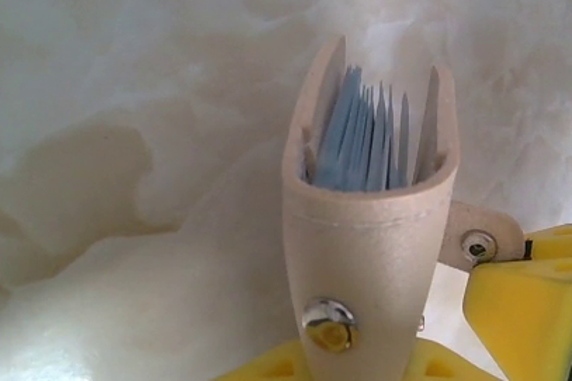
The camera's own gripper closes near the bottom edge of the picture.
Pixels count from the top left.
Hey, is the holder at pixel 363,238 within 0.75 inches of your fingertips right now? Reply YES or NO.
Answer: NO
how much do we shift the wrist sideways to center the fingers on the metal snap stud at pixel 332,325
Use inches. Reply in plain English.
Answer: Just about 0.1 inches to the left.
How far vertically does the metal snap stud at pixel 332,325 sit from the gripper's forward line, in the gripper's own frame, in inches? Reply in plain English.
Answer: That's 1.2 inches up, gripper frame.
